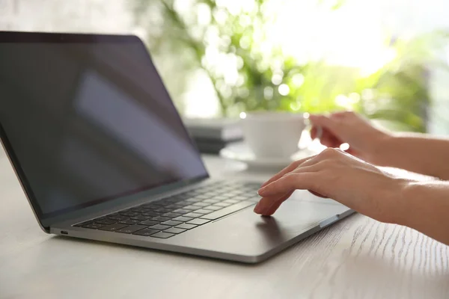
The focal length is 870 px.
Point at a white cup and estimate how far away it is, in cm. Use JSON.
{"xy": [273, 133], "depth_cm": 123.2}
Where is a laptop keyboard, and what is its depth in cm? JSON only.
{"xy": [179, 210], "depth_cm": 91.0}
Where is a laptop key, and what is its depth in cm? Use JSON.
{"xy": [227, 210], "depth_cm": 91.3}
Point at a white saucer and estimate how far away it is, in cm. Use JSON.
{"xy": [263, 162], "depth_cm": 121.2}
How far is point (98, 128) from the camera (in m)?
0.995
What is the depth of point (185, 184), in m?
1.074
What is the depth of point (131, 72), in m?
1.095
